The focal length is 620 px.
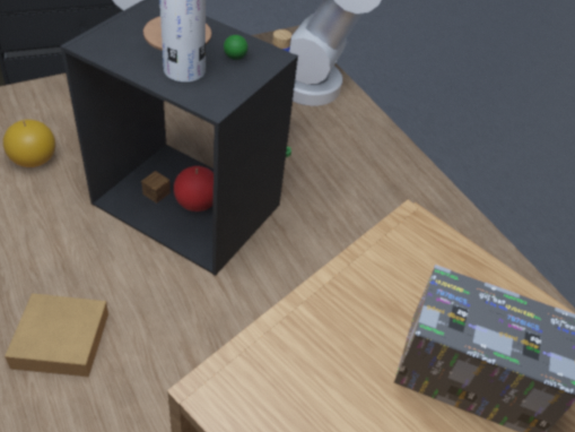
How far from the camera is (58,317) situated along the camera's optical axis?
2.784ft

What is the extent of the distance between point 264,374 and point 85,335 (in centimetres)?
41.8

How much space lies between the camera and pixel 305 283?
22.17 inches

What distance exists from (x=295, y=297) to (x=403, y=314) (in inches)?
3.81

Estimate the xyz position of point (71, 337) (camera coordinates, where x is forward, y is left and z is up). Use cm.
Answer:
(83.0, 28.4, -15.9)

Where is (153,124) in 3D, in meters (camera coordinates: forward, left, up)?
(1.073, 0.231, 0.157)

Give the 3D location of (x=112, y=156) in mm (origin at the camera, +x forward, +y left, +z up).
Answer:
(1013, 284, 96)

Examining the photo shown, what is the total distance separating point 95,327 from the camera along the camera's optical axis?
843 mm

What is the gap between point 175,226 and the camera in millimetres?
1010

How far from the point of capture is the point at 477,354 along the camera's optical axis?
0.443 m

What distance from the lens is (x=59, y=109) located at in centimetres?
118.7

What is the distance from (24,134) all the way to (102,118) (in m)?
0.171

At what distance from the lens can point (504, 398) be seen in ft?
1.519

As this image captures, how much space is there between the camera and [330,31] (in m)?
1.156

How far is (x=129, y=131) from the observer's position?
1.022m
